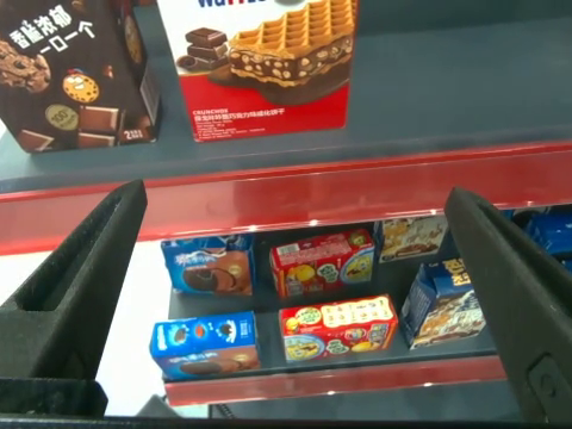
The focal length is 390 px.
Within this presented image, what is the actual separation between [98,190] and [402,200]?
0.168 m

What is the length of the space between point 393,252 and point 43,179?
470 mm

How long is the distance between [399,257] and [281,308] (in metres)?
0.190

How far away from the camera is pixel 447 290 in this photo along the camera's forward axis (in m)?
0.413

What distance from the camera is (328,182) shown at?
0.210m

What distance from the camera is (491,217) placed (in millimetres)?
111

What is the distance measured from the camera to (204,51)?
0.178 meters

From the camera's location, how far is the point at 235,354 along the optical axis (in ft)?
1.443

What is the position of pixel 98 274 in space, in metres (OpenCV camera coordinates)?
(-0.045, 0.014, 0.090)

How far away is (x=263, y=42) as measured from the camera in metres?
0.178

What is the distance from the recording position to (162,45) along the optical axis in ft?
0.861

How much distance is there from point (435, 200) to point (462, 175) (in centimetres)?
2.0

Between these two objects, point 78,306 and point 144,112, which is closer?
point 78,306

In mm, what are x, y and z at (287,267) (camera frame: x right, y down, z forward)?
(2, 69, 509)

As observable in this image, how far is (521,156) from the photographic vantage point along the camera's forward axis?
0.211 metres

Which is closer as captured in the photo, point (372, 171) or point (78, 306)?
point (78, 306)

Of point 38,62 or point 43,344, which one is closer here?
point 43,344
